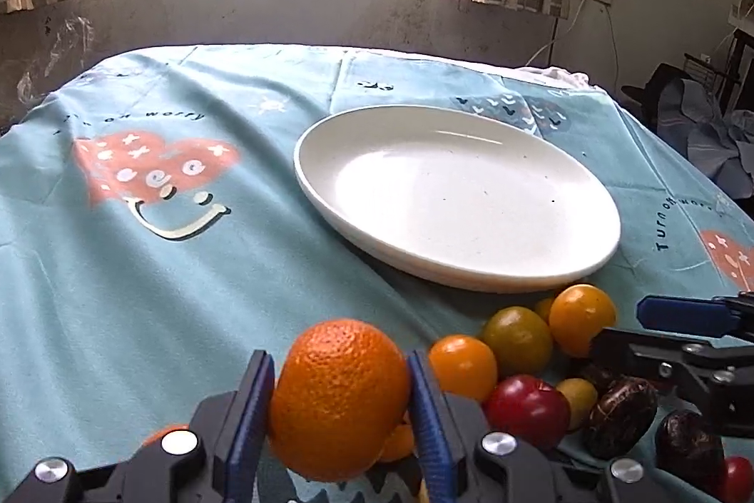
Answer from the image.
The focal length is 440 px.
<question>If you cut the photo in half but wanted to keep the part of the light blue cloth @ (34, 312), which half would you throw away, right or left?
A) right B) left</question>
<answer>A)</answer>
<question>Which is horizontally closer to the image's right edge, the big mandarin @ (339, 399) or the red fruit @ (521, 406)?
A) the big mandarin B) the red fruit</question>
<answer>B)</answer>
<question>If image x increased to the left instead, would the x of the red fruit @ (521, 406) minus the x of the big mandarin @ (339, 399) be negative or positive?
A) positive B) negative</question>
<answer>B)</answer>
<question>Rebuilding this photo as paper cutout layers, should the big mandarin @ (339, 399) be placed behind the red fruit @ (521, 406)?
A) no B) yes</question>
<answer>A)</answer>
